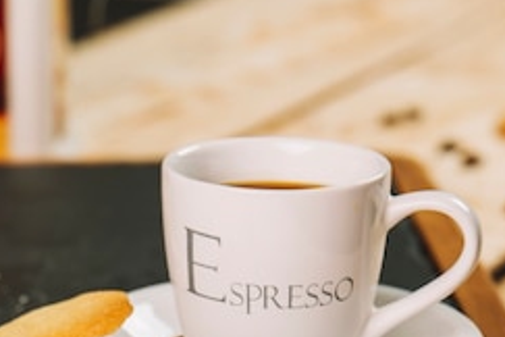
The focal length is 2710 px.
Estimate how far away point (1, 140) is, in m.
1.160
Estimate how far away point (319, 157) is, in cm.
83.1
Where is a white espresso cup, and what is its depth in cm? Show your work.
Position in the image: (291, 258)
Opposite edges: (167, 258), (479, 250)
Size in pixels = sqrt((479 - 167)^2 + (258 - 250)^2) = 312 px
Physical size ≈ 9.2 cm
Distance = focal length * physical size / size in pixels = 2710 * 9.2 / 312 = 79.9 cm
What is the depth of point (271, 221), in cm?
78.3
